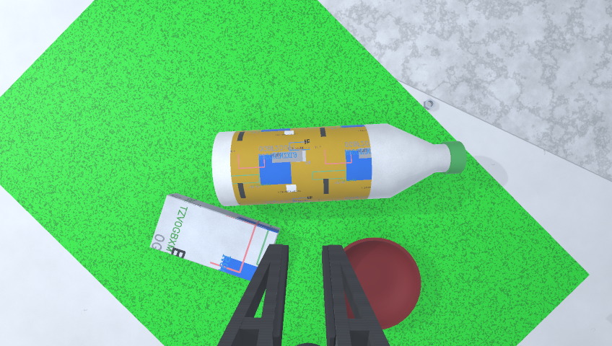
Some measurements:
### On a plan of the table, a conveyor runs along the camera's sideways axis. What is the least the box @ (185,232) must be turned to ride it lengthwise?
roughly 19 degrees

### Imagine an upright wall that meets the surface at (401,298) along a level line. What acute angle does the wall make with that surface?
roughly 42 degrees

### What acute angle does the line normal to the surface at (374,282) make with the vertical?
roughly 0 degrees

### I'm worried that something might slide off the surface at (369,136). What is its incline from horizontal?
roughly 38 degrees

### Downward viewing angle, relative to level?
roughly 89 degrees

